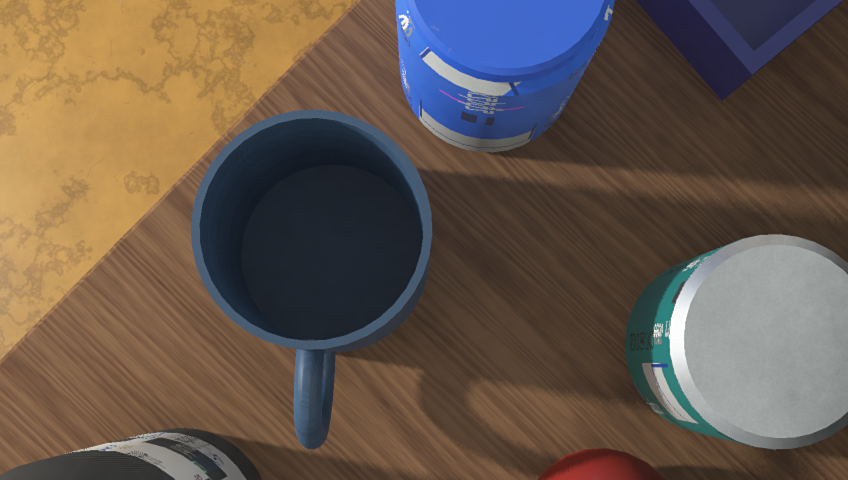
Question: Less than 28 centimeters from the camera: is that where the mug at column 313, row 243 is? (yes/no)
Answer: no

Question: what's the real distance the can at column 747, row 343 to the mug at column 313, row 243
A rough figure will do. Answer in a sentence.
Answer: The direct distance between the can at column 747, row 343 and the mug at column 313, row 243 works out to 19 centimeters.

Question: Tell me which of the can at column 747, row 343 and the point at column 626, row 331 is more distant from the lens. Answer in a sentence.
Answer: Out of the can at column 747, row 343 and the point at column 626, row 331, the one further from the camera is the point at column 626, row 331.

